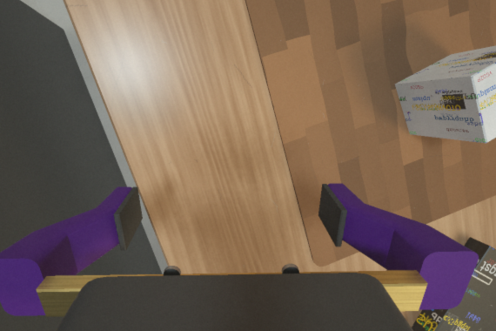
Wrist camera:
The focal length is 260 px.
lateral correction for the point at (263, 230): right
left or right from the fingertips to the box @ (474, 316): right
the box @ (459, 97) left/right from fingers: 16.4 cm right
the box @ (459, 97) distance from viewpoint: 18.8 cm
